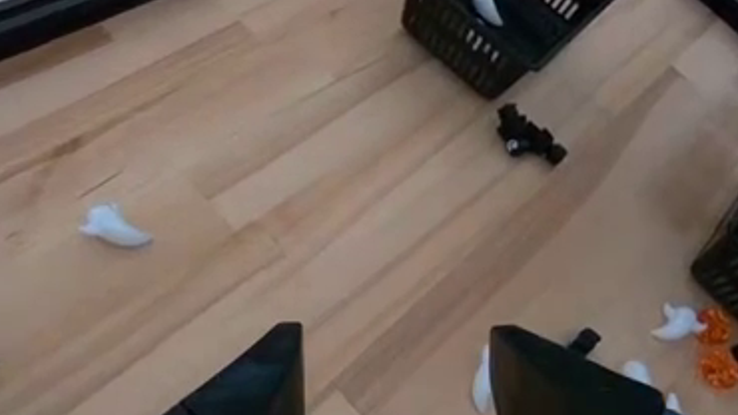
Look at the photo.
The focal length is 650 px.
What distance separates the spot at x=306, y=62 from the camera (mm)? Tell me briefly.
Somewhere near 422 millimetres.
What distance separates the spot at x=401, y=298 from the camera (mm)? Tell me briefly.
Somewhere near 354 millimetres.
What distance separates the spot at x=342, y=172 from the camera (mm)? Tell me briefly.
Somewhere near 386 millimetres.
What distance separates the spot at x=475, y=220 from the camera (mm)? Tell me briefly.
Somewhere near 400 millimetres.
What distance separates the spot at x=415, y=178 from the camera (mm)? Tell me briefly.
Somewhere near 401 millimetres.
